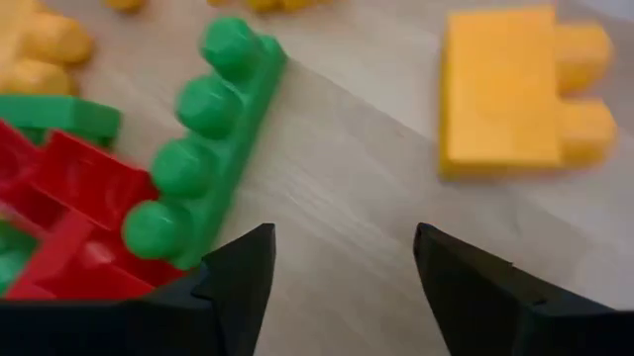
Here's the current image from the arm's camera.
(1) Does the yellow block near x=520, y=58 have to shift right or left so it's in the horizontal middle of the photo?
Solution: left
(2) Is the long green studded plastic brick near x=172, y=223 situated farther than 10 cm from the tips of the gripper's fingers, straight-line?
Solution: no
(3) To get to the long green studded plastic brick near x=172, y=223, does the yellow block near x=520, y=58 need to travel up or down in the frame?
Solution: down
